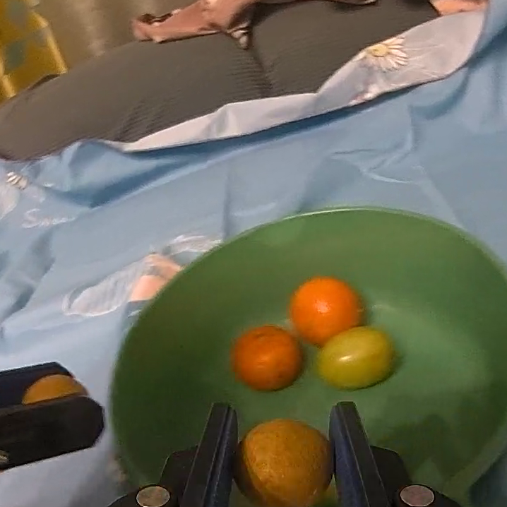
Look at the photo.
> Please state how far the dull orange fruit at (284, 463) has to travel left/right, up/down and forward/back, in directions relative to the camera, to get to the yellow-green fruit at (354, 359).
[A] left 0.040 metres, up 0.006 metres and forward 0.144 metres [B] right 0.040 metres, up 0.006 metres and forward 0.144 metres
[B] right 0.040 metres, up 0.006 metres and forward 0.144 metres
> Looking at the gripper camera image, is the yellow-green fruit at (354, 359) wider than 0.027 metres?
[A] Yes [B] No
[A] Yes
